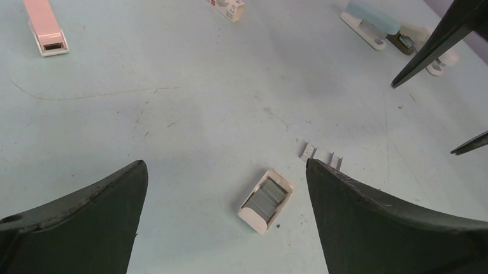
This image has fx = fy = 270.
What is the projected distance from the fingertips to the pink stapler along the approach direction (centimeters)? Answer in a sentence.
To be level with the pink stapler, the gripper must still advance 17.3 cm.

What's the left-right separation from the fingertips to the pink stapler (centimeters)? Answer in a sentence.
To be in line with the pink stapler, the fingertips should slide 18.2 cm to the left.

